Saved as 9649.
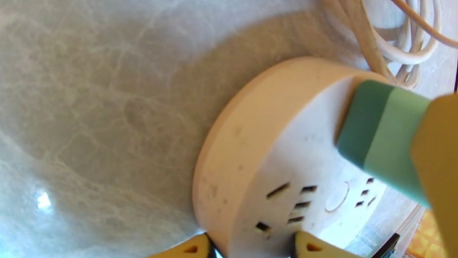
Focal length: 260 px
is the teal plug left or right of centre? right
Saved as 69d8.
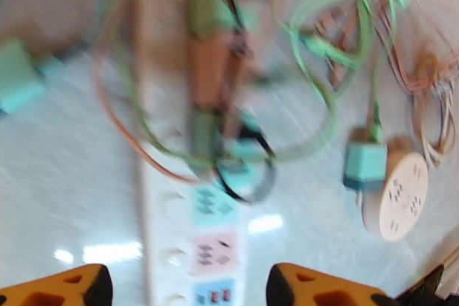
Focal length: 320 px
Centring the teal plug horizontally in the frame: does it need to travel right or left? right
